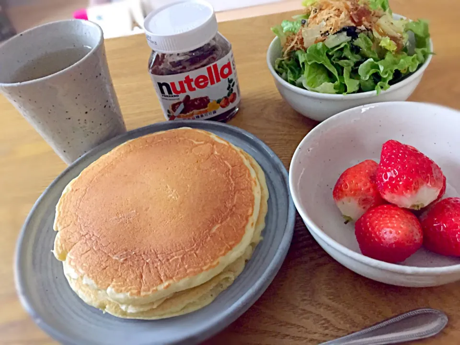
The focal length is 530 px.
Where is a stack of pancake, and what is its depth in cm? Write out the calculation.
Position in the image: (161, 224)
Opposite edges: (64, 274), (261, 170)
Span in pixels = sqrt((261 - 64)^2 + (274 - 170)^2) = 223 px
Physical span ≈ 14.9 cm
Depth = focal length * physical span / span in pixels = 530 * 14.9 / 223 = 35.4 cm
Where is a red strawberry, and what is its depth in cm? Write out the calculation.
Position in the image: (408, 176)
Opposite edges: (382, 152), (433, 201)
Span in pixels = sqrt((433 - 382)^2 + (201 - 152)^2) = 71 px
Physical span ≈ 4.5 cm
Depth = focal length * physical span / span in pixels = 530 * 4.5 / 71 = 33.6 cm
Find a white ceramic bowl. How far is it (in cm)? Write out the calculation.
Position in the image: (337, 102)
Opposite edges: (278, 90), (412, 92)
Span in pixels = sqrt((412 - 278)^2 + (92 - 90)^2) = 134 px
Physical span ≈ 10.2 cm
Depth = focal length * physical span / span in pixels = 530 * 10.2 / 134 = 40.3 cm
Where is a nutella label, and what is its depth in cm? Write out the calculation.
Position in the image: (199, 90)
Opposite edges: (160, 101), (237, 81)
Span in pixels = sqrt((237 - 160)^2 + (101 - 81)^2) = 80 px
Physical span ≈ 6.6 cm
Depth = focal length * physical span / span in pixels = 530 * 6.6 / 80 = 43.7 cm
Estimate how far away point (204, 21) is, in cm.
40.4
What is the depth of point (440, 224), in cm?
32.0
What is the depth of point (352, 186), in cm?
35.2
